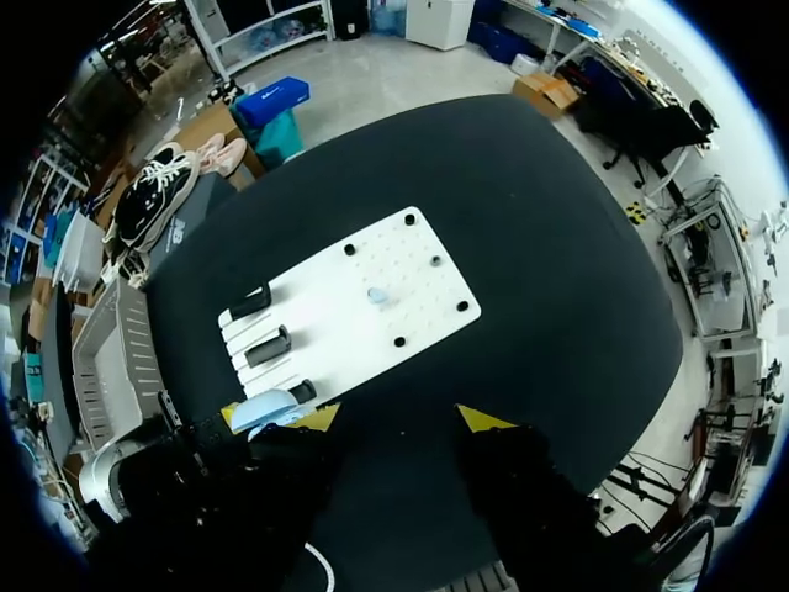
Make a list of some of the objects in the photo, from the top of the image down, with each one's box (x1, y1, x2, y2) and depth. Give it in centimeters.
1. pink sneaker: [195, 133, 226, 173]; 58.5 cm
2. pink sneaker: [201, 138, 248, 178]; 56.6 cm
3. white perforated board: [218, 207, 482, 407]; 26.0 cm

